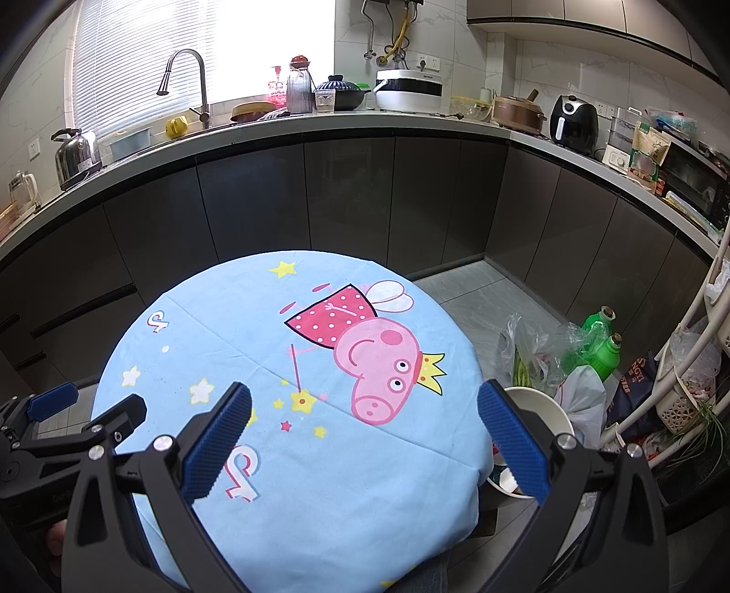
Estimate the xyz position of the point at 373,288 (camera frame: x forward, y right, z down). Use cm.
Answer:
(44.5, 1.1, -2.5)

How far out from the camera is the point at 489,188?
1238mm

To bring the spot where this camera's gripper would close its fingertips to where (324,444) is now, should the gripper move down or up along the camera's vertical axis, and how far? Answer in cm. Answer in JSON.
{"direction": "down", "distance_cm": 10.7}

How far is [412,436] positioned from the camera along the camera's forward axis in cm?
26.4

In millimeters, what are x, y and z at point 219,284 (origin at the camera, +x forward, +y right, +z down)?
(450, -261, -34)

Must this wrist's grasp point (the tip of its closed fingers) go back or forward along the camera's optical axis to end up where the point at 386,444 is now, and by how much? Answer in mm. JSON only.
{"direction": "forward", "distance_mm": 130}

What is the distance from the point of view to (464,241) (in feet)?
4.591

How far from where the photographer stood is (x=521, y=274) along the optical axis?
134.6 cm

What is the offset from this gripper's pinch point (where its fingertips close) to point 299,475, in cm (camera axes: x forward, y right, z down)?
(10.1, -6.6, 13.1)

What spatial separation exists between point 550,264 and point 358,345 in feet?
4.032

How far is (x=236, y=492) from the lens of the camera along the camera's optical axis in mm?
207

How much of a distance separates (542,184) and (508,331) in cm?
75.1

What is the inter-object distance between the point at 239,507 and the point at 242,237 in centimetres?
82.2

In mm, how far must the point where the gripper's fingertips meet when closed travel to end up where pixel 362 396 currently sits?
187

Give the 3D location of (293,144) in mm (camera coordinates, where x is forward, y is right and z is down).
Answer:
(740, -224, -486)

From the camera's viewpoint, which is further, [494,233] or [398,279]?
[494,233]

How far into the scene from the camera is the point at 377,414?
0.286 metres

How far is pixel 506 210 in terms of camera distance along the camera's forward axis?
1.289 metres

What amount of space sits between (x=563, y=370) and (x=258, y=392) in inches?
35.50

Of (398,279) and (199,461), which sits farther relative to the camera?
(398,279)

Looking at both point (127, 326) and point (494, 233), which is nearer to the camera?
point (127, 326)

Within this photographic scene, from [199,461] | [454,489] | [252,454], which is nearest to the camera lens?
[199,461]

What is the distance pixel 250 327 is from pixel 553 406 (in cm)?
50.6

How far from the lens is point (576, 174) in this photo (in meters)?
0.850

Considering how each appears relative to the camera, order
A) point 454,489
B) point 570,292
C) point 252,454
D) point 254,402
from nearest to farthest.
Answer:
point 454,489 → point 252,454 → point 254,402 → point 570,292

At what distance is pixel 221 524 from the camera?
0.177m

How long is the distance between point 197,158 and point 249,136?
0.164 m
